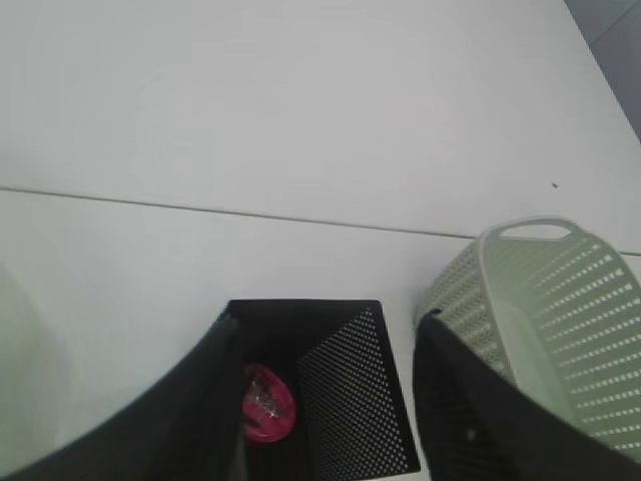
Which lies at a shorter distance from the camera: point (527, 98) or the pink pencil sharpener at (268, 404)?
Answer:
It looks like the pink pencil sharpener at (268, 404) is nearer.
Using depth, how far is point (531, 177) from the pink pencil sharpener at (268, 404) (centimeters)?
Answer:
The distance is about 38.8 centimeters.
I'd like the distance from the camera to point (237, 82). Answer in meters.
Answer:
Somewhere near 0.397 meters.
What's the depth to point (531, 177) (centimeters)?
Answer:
About 52.5 centimeters.
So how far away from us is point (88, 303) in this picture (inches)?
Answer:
10.6 inches, roughly.
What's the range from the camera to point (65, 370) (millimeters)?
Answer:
That's 249 millimeters.
